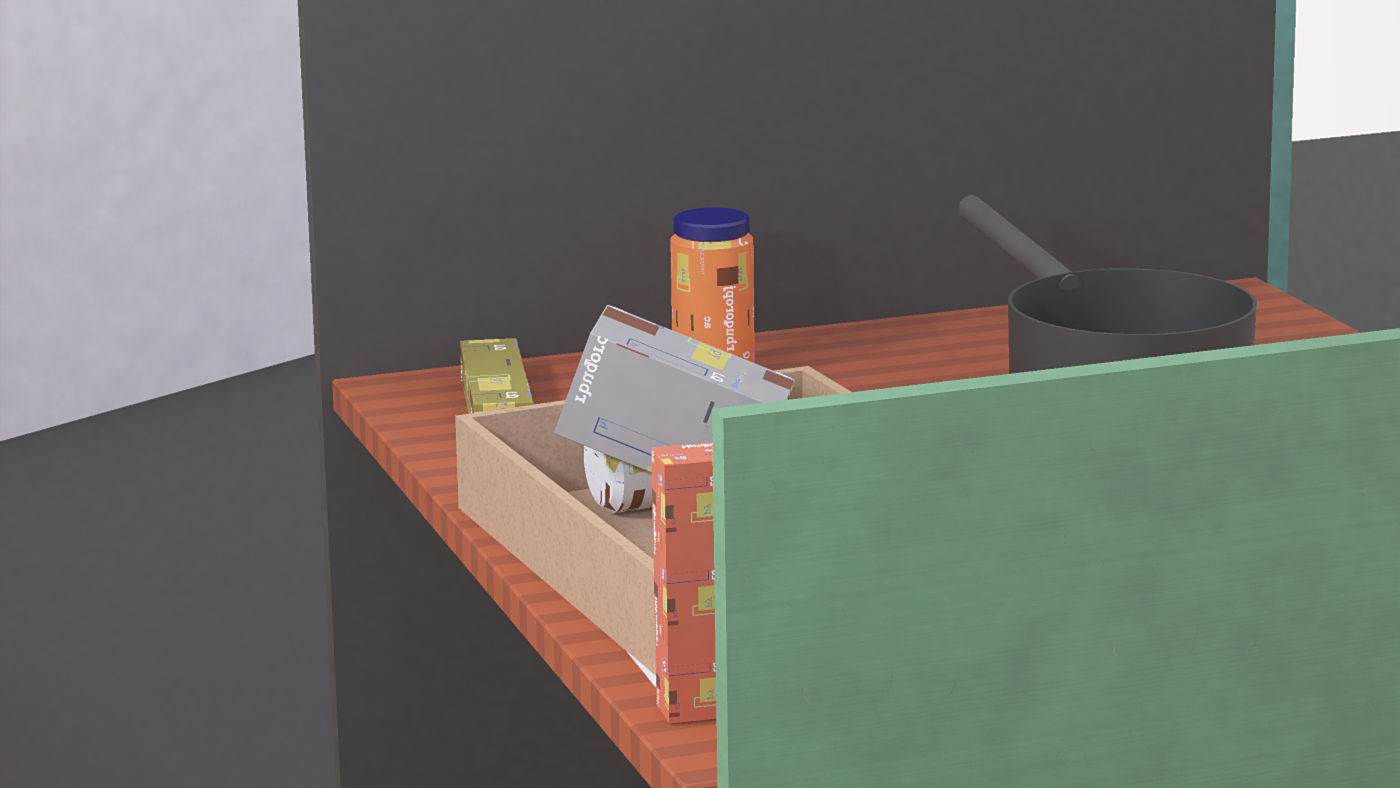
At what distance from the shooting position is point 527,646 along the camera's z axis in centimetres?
329.0

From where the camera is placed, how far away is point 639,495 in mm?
2768

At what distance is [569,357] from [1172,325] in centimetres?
54.1

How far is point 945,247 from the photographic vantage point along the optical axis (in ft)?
10.883

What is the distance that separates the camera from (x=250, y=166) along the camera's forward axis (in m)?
6.295

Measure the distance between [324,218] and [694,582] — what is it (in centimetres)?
85.9

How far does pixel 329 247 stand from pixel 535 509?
55.1 cm

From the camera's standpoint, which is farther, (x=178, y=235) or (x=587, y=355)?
(x=178, y=235)

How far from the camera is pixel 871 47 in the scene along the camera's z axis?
10.626ft

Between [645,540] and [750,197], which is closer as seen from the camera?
[645,540]

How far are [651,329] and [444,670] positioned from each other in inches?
25.37

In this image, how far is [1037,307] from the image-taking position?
3006 millimetres

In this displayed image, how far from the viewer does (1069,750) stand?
224.4 cm

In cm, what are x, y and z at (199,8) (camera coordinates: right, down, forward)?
(-84.6, -65.2, 614.7)

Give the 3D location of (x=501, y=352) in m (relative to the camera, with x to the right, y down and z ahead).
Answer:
(-0.169, -0.035, 3.103)

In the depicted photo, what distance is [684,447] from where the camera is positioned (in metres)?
2.372

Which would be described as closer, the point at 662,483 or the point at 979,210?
the point at 662,483

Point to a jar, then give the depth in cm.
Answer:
[714,279], 306.8 cm
